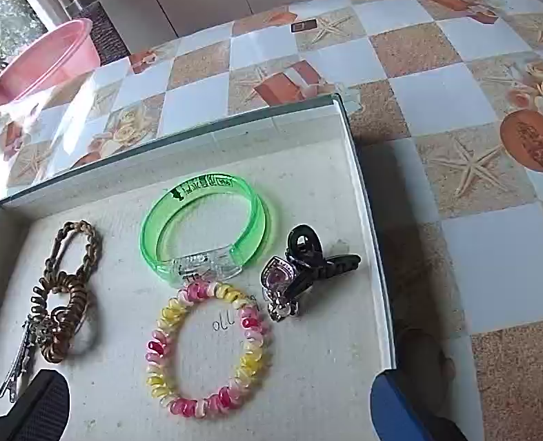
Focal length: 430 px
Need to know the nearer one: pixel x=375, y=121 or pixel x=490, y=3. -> pixel x=375, y=121
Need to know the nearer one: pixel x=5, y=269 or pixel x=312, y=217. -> pixel x=312, y=217
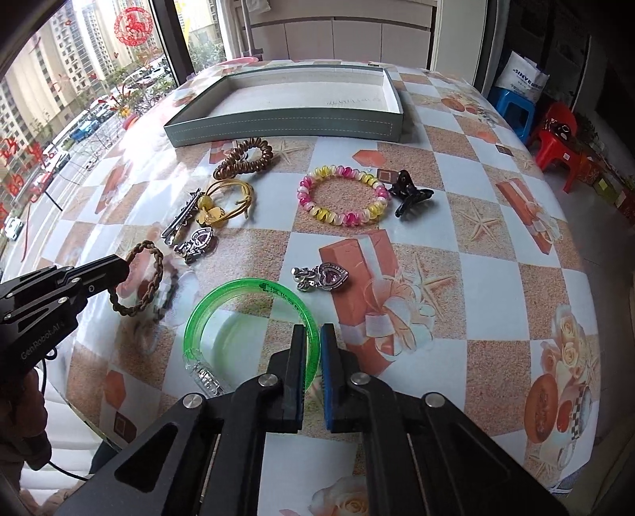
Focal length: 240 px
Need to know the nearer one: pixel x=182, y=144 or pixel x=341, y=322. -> pixel x=341, y=322
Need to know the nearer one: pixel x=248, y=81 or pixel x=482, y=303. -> pixel x=482, y=303
